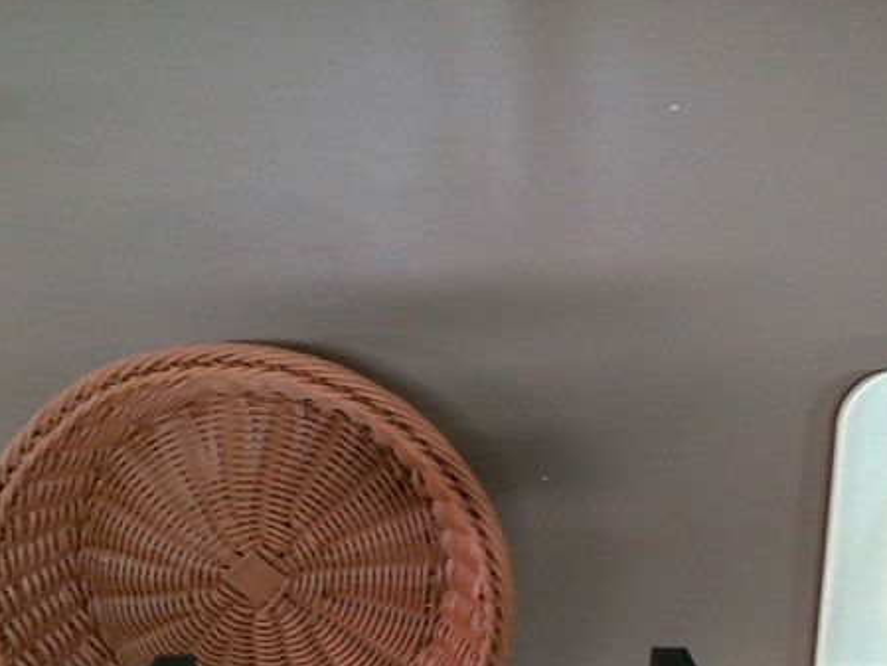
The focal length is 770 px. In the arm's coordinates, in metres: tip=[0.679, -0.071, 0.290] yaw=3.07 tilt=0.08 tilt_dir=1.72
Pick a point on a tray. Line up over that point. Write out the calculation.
Tray: pixel (876, 568)
Spot straight below the gripper: (443, 352)
Error right in the picture: about 0.269 m
Error up in the picture: about -0.141 m
Picture right, in the arm's axes = (cos(yaw), sin(yaw)) = (cos(3.07), sin(3.07)) = (-0.997, 0.072)
Picture up, in the arm's axes = (-sin(yaw), cos(yaw)) = (-0.072, -0.997)
Move = error right * picture right + error up * picture up = 0.269 * (-0.997, 0.072) + (-0.141) * (-0.072, -0.997) = (-0.258, 0.160) m
Goal = tip + move = (0.679, -0.071) + (-0.258, 0.160) = (0.421, 0.089) m
Length of the move = sqrt((-0.258)^2 + 0.160^2) = 0.304 m
Lined up before moving (within 0.02 m)? 0.304 >= 0.02, so no
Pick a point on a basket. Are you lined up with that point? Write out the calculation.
Basket: pixel (234, 568)
Spot straight below the gripper: (443, 352)
Error right in the picture: about -0.129 m
Error up in the picture: about -0.129 m
Picture right, in the arm's axes = (cos(yaw), sin(yaw)) = (cos(3.07), sin(3.07)) = (-0.997, 0.072)
Picture up, in the arm's axes = (-sin(yaw), cos(yaw)) = (-0.072, -0.997)
Move = error right * picture right + error up * picture up = -0.129 * (-0.997, 0.072) + (-0.129) * (-0.072, -0.997) = (0.138, 0.119) m
Goal = tip + move = (0.679, -0.071) + (0.138, 0.119) = (0.817, 0.048) m
Length of the move = sqrt(0.138^2 + 0.119^2) = 0.182 m
Lined up (within 0.02 m)? 0.182 >= 0.02, so no
